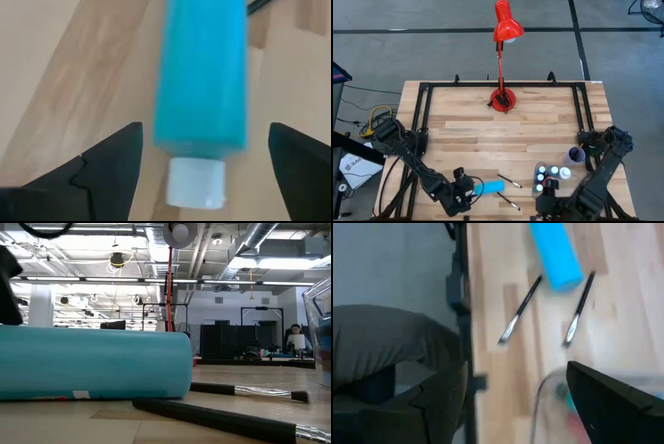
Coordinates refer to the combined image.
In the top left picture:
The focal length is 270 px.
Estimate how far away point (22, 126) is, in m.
0.157
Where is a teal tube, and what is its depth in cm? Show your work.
Position in the image: (202, 50)
Endpoints: (159, 72), (247, 72)
Apparent span = 247 − 159 = 88 px
Real span ≈ 4.6 cm
Distance from the camera = focal length × real span / apparent span = 270 × 4.6 / 88 = 14.1 cm
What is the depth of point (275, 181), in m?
0.162
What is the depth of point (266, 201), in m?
0.158
